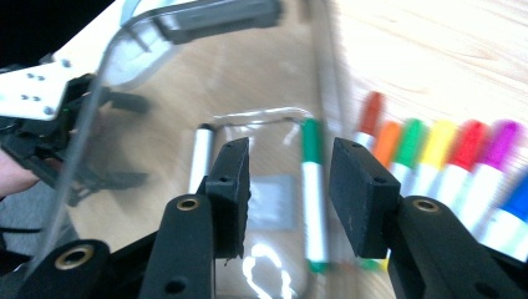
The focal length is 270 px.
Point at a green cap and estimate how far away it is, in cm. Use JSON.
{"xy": [415, 127], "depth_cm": 23.2}
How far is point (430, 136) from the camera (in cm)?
22.9
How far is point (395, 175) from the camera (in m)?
0.222
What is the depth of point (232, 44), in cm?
34.8
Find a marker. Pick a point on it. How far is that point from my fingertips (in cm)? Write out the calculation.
Where the fingertips would meet: pixel (284, 165), depth ≈ 11.2 cm
Marker: pixel (315, 249), depth ≈ 21.5 cm
Ahead = object depth − fingertip depth = 21.5 − 11.2 = 10.3 cm
Right of the fingertips ≈ 3.3 cm
Down from the fingertips ≈ 7.4 cm
Distance = √(ahead² + right² + down²) = √(10.3² + 3.3² + 7.4²) = 13.1 cm
